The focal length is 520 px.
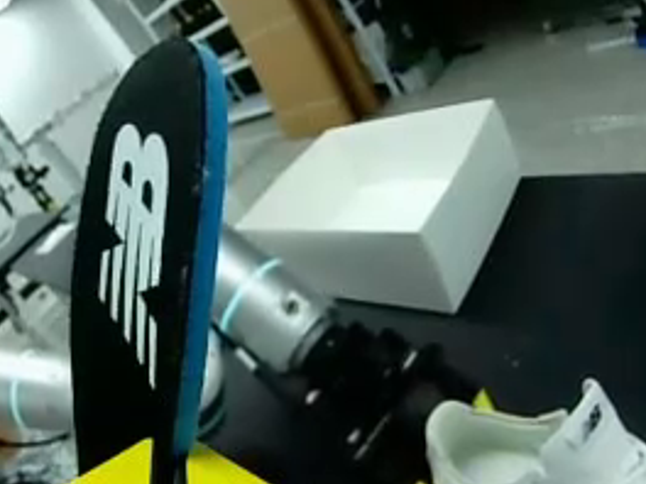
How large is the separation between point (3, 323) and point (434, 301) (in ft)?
12.138

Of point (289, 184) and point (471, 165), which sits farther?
point (289, 184)

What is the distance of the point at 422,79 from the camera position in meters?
3.561

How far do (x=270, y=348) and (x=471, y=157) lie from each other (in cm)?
38.8

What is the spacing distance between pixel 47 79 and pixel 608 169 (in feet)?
14.892

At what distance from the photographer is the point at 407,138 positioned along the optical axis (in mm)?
841

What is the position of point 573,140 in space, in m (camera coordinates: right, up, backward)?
(1.215, 0.466, -2.223)

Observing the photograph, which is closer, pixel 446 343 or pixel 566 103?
pixel 446 343

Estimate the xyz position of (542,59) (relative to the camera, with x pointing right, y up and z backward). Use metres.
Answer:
(1.474, 1.133, -2.997)

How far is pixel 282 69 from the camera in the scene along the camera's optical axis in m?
3.703

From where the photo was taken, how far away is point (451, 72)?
357.4 cm

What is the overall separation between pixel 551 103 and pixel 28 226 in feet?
10.457

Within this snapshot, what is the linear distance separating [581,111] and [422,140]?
201.5 centimetres

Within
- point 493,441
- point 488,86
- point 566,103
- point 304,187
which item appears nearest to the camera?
point 493,441

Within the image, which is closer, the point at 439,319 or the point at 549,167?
the point at 439,319

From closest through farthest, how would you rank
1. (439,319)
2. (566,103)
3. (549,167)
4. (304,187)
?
1. (439,319)
2. (304,187)
3. (549,167)
4. (566,103)

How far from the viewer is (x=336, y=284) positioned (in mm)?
790

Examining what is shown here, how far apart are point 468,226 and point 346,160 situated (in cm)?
31.7

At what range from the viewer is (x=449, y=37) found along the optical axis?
3974 mm

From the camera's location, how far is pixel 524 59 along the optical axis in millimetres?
3134

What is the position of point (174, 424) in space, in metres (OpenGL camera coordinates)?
(-0.030, -0.039, -0.103)

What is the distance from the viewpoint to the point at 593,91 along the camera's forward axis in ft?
7.959

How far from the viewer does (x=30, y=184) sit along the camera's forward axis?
148.4 cm
